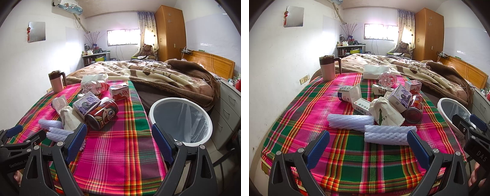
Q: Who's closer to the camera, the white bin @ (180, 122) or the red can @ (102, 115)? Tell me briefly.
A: The red can is closest.
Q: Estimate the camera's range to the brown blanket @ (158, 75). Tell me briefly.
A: Around 70.4 centimetres.
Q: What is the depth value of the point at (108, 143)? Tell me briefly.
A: Estimated at 19.8 centimetres.
